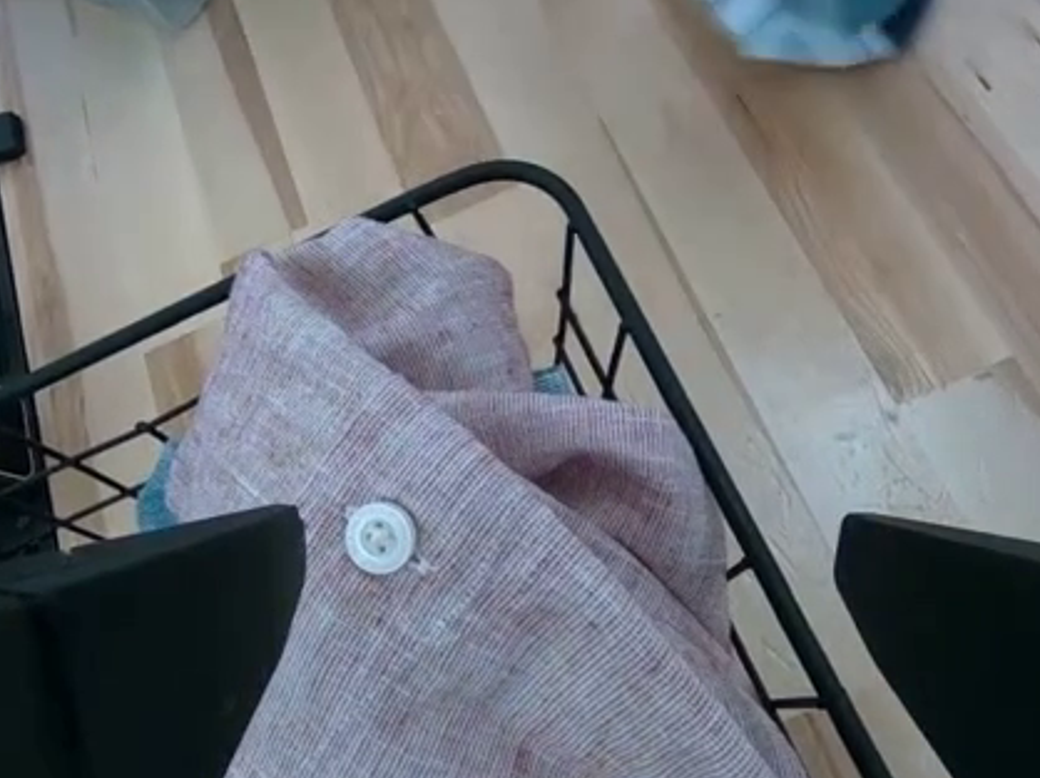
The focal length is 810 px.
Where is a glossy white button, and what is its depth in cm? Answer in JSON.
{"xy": [379, 530], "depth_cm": 14.6}
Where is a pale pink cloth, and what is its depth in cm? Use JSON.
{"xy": [506, 709], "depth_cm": 14.9}
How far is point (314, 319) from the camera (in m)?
0.165
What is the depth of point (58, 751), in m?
0.063
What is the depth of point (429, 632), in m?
0.146
